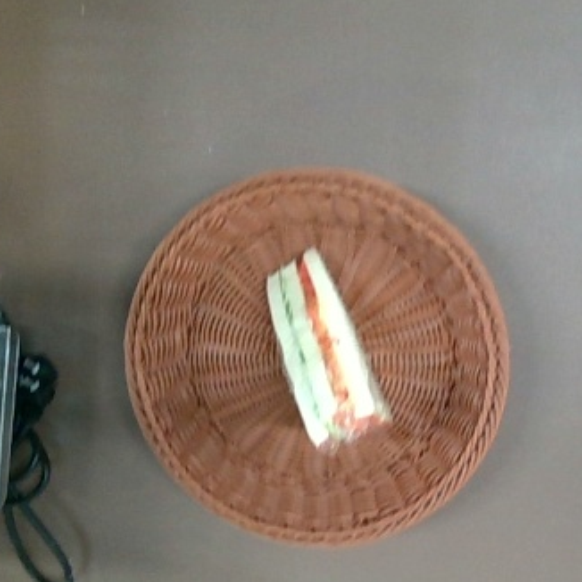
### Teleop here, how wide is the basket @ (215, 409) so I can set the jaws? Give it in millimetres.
The basket @ (215, 409): about 292 mm.

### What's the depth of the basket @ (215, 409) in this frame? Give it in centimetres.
I'd estimate 58.9 cm.

